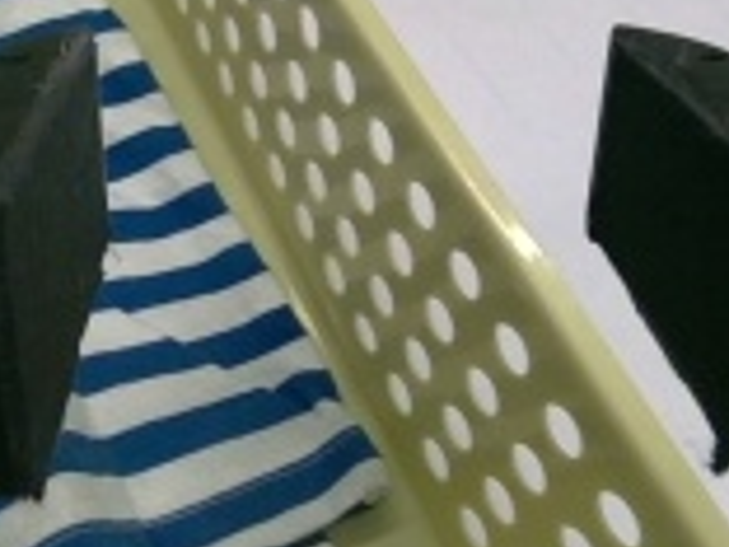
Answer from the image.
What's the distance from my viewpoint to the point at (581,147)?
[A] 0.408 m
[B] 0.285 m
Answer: B
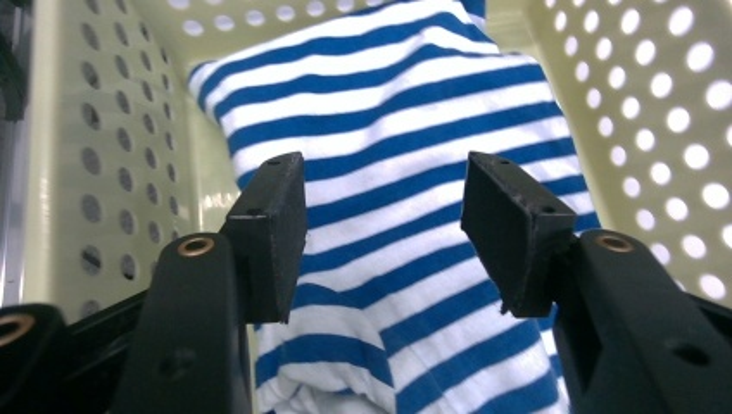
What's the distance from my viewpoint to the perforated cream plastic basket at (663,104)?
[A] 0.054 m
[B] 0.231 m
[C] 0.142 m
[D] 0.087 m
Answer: C
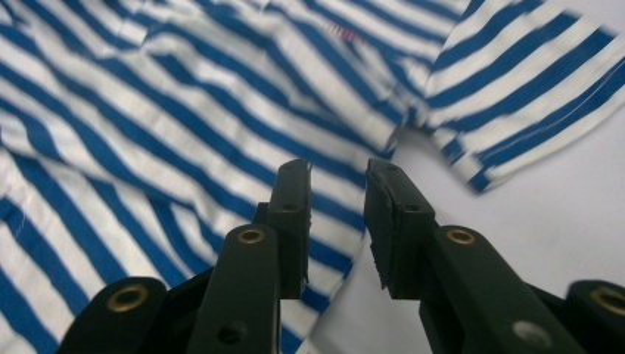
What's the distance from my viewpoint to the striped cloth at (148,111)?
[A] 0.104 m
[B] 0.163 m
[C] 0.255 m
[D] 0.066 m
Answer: B
